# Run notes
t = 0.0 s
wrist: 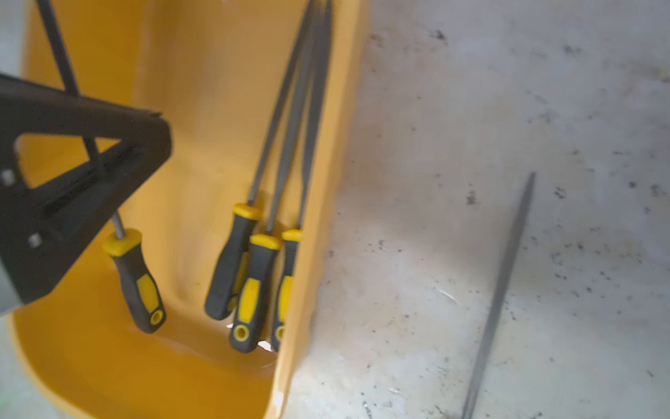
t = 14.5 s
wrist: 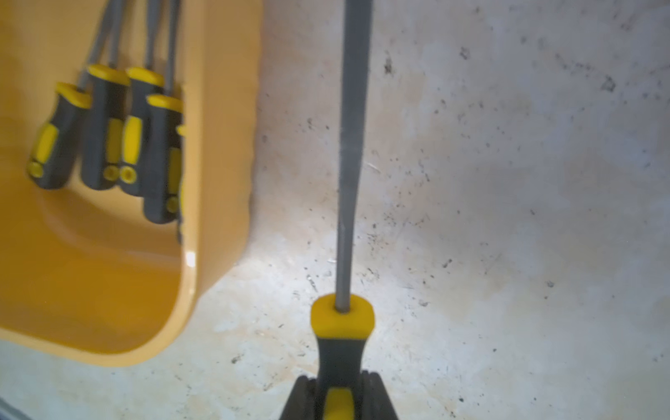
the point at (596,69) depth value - 4.7 inches
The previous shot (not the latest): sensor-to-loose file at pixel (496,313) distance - 6.7 inches
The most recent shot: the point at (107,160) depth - 6.0 inches
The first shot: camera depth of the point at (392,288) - 7.1 inches
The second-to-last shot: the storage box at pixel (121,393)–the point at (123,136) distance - 5.2 inches
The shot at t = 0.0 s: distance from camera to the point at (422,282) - 7.0 inches
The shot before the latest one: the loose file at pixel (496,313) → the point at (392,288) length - 1.8 inches
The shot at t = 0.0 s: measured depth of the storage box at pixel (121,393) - 6.7 inches
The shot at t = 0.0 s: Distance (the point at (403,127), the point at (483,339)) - 4.0 inches
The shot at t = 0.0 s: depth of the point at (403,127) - 7.1 inches
